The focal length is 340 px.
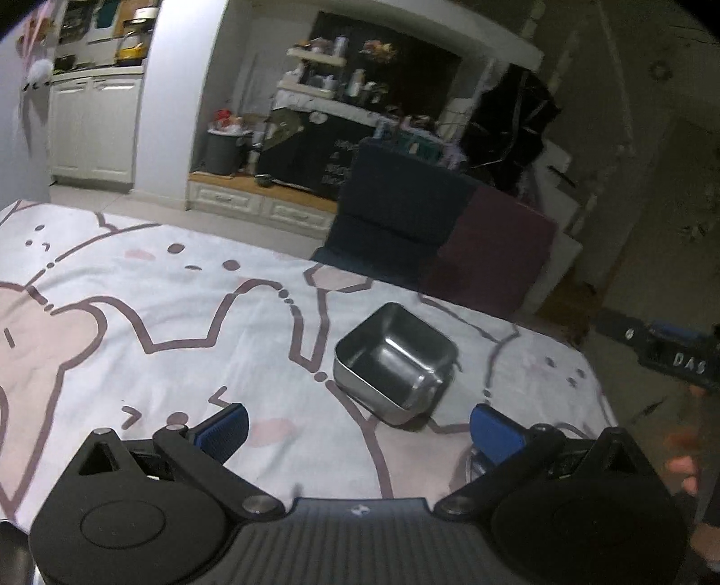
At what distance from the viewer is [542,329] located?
2.273 m

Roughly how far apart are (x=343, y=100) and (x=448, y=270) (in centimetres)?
116.3

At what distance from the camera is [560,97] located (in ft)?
4.433

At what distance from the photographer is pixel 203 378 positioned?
0.972ft

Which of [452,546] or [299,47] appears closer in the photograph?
[452,546]

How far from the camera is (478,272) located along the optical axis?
1.902m

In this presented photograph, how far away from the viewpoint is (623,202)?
6.591 feet

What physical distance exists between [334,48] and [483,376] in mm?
1902

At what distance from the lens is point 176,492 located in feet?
0.191

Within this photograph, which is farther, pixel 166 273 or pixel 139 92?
pixel 139 92

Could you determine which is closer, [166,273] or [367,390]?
[367,390]

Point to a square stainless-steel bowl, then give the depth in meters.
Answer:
(393, 362), 0.399 meters

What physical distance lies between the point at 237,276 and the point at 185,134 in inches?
70.29

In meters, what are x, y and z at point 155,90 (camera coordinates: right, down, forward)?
(-1.190, -1.397, 1.318)

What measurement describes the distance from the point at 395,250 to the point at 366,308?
72.7 cm

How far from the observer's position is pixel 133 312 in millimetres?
316

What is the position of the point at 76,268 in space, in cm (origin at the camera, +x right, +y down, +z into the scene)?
(-37.4, -8.0, 32.2)

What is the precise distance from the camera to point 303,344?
14.60 inches
